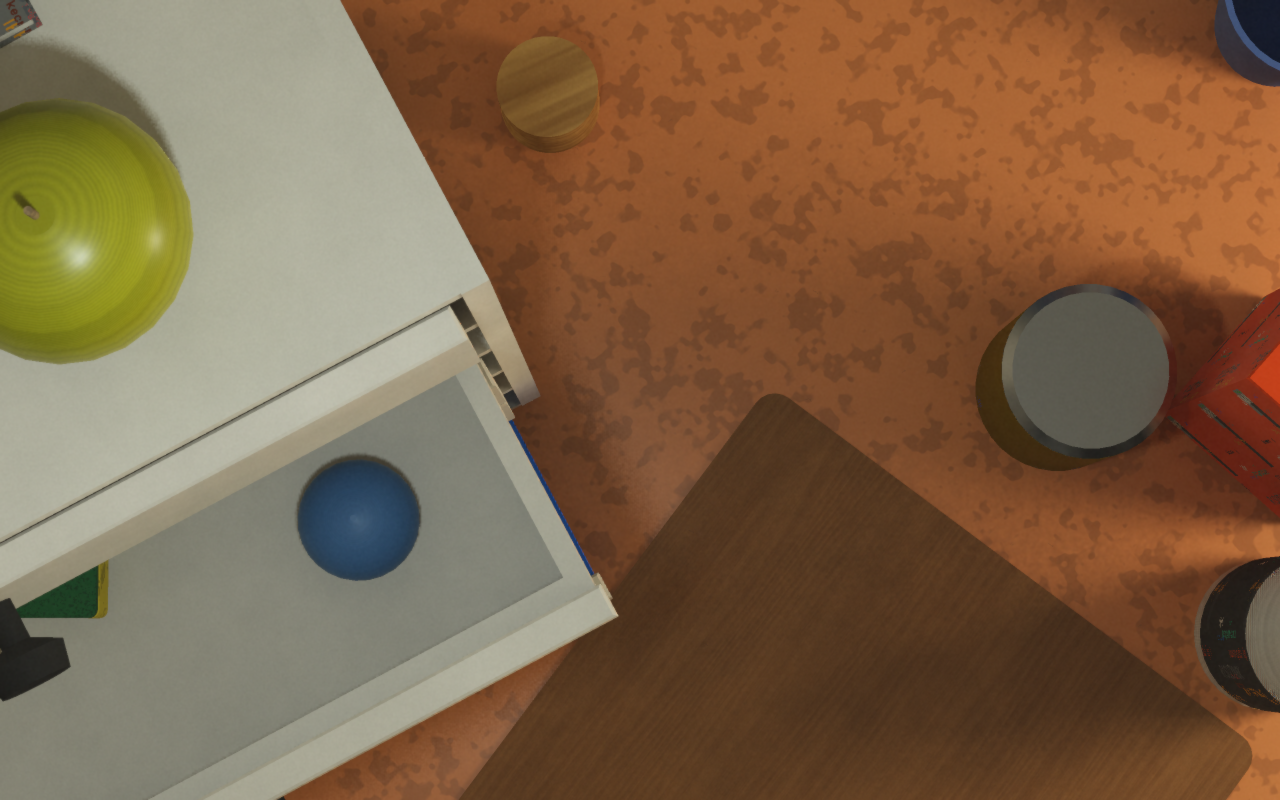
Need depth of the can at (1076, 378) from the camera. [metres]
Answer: approximately 1.28 m
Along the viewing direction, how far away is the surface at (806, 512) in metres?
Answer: approximately 1.39 m
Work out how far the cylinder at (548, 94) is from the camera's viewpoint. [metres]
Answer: approximately 1.36 m
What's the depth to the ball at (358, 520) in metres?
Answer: approximately 1.06 m
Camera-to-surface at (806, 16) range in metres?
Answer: approximately 1.41 m
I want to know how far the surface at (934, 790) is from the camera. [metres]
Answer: approximately 1.38 m
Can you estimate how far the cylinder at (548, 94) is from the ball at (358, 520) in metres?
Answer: approximately 0.35 m
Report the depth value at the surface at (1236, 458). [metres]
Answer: approximately 1.35 m
